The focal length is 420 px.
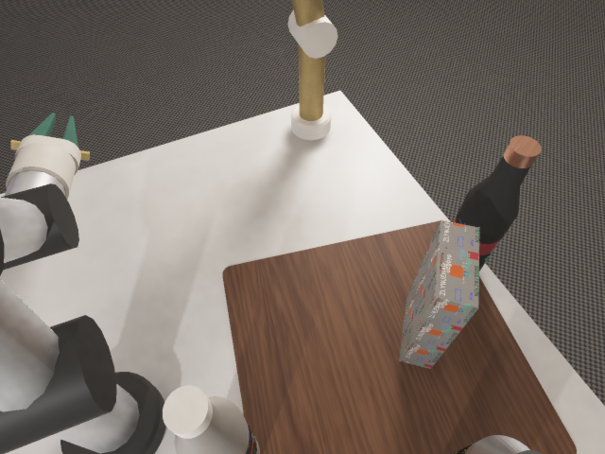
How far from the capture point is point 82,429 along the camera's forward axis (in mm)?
369

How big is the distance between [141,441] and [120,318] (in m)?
0.173

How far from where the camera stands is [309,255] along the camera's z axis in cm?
61.8

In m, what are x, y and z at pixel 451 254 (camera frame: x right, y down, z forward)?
(0.144, 0.027, 0.408)

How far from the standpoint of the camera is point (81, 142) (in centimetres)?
194.7

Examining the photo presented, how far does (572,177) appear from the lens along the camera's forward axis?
1808 mm

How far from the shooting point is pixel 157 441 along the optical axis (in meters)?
0.464

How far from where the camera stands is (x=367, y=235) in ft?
2.099

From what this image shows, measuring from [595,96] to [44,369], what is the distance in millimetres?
2581

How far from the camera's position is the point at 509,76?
222.1 centimetres

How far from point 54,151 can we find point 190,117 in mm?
1570

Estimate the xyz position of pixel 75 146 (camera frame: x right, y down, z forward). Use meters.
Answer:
(-0.328, -0.117, 0.599)

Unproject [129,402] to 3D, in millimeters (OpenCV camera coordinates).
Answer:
(-181, 183, 441)

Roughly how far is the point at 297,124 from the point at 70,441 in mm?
555

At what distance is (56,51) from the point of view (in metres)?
2.381

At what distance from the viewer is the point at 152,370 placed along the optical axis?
52.5 centimetres

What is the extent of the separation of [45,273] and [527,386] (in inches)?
25.95
